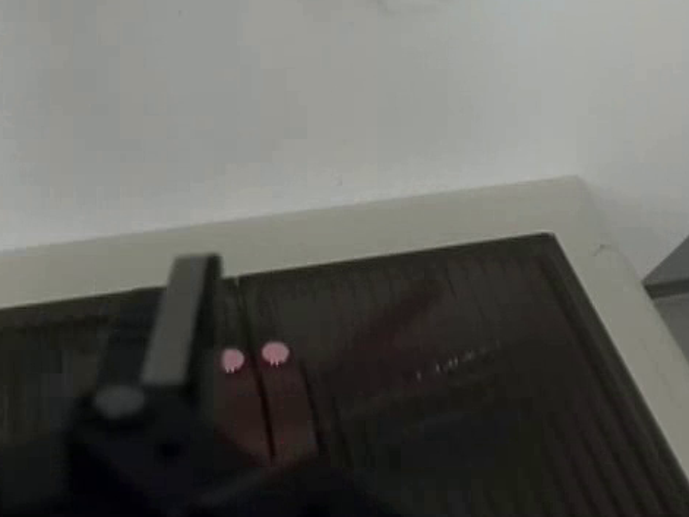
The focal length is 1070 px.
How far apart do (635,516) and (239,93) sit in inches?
11.90

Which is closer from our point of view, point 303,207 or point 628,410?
point 628,410

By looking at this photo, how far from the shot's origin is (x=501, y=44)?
0.61m

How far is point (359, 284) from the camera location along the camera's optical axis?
0.64 m

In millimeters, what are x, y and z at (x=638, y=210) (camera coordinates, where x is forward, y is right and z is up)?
(739, 200, 34)

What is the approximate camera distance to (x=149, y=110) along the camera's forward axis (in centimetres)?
59.9

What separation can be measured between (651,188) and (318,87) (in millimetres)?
255

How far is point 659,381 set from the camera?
592mm

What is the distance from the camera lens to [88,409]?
0.382ft

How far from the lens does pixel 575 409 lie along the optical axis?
58.0cm

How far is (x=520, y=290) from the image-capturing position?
2.105 feet

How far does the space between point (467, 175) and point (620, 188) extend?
0.11m

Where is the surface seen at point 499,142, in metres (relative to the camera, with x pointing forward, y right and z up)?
(0.668, 0.096, 0.073)

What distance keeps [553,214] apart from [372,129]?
0.434 feet

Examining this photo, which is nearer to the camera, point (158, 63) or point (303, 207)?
point (158, 63)

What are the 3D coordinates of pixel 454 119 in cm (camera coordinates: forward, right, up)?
(64.6, 6.6, 8.4)

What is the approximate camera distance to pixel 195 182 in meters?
0.64

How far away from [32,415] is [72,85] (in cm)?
17.9

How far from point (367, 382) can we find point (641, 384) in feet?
0.48

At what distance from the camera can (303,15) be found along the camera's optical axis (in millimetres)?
572
